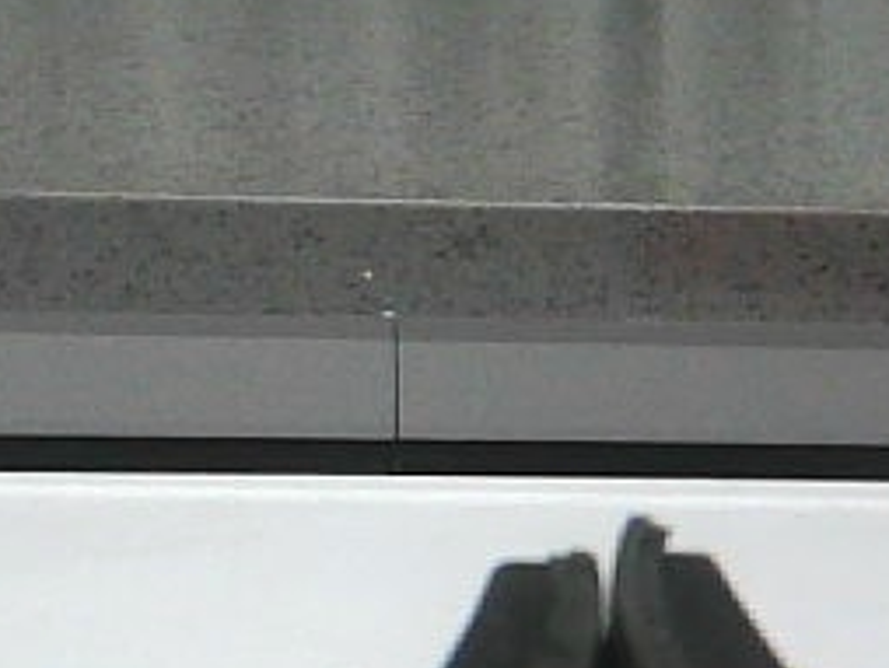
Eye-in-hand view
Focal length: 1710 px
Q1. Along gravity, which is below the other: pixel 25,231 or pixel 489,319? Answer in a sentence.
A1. Pixel 489,319 is lower.

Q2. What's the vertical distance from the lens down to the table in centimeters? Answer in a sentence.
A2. It's 27.2cm up.

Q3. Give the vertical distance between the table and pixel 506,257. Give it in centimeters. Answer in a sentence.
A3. It's 7.8cm up.

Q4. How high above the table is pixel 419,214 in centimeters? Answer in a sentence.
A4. It's 9.2cm up.

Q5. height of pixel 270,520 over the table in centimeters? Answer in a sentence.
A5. It's 0.0cm up.

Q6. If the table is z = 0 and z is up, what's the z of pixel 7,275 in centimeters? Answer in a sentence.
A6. Its height is 6.9cm.

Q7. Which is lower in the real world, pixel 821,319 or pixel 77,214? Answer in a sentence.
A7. Pixel 821,319 is lower.

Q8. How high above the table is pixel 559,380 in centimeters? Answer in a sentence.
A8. Its height is 3.1cm.

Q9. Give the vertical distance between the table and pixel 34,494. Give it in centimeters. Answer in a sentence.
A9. Its height is 0.0cm.

